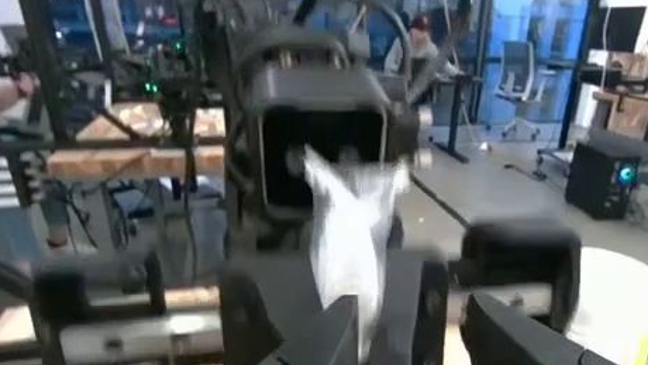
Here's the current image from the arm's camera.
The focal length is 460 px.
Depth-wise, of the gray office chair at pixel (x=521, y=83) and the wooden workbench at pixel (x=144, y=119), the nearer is the wooden workbench.
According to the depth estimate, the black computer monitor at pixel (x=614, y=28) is three hundred seventy-two centimetres from the camera.
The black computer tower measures forty-six centimetres across.
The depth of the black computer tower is three hundred twenty-nine centimetres.
